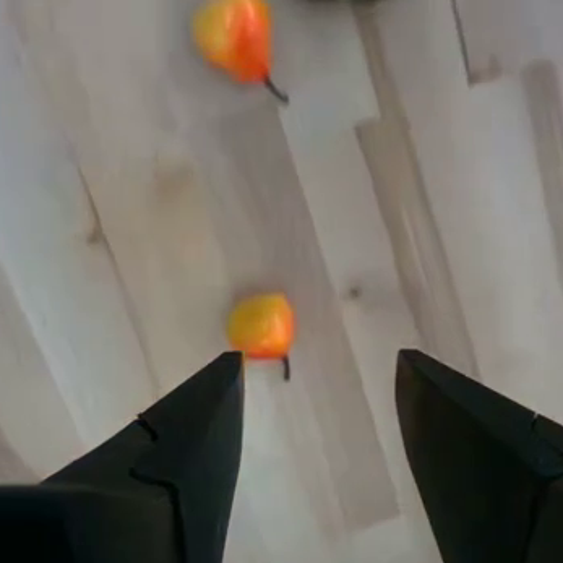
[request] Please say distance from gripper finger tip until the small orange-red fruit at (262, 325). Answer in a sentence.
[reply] Right now, the small orange-red fruit at (262, 325) is 11.4 cm from the gripper tips.
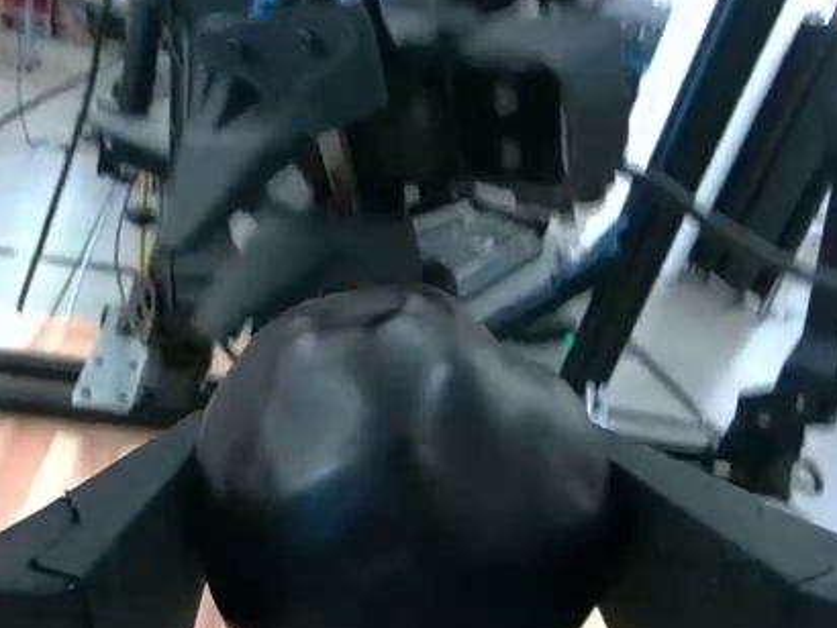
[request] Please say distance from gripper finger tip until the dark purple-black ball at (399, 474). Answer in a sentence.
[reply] Right now, the dark purple-black ball at (399, 474) is 3.5 cm from the gripper tips.
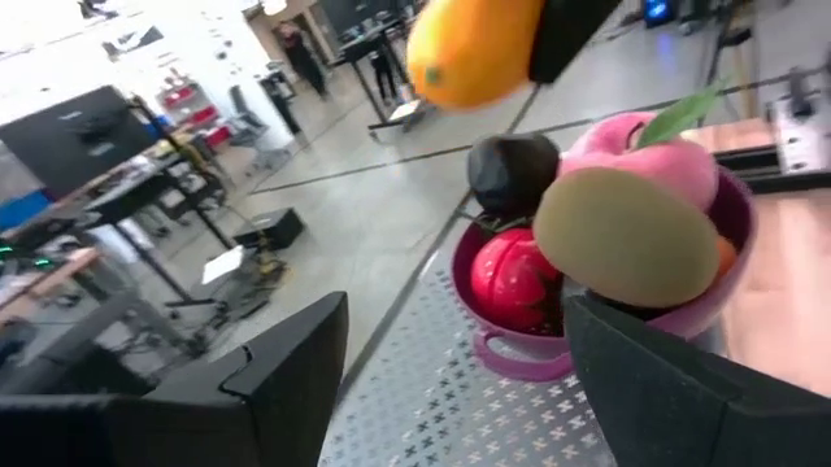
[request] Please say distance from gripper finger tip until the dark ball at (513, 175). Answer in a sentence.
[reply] Right now, the dark ball at (513, 175) is 14.8 cm from the gripper tips.
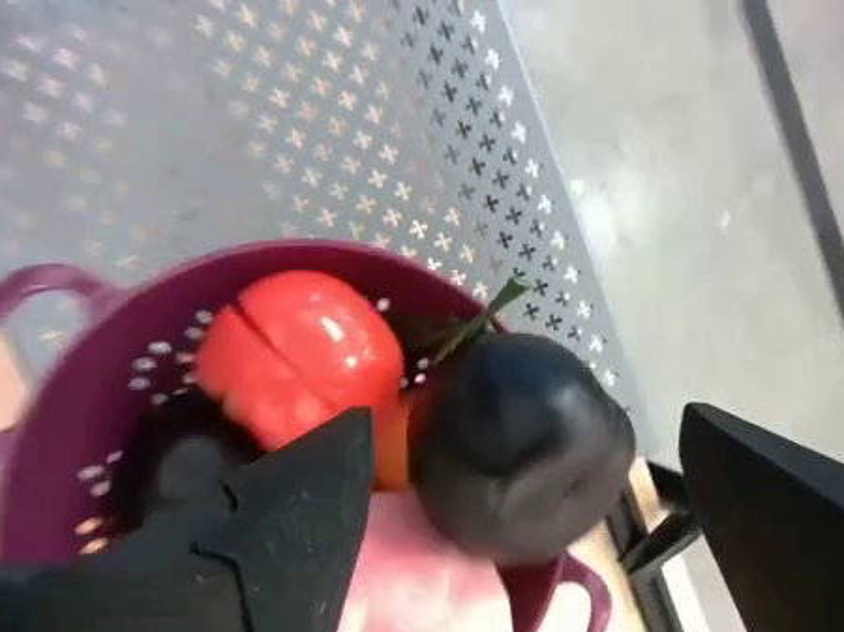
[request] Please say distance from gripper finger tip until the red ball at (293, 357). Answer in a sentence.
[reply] Right now, the red ball at (293, 357) is 7.7 cm from the gripper tips.
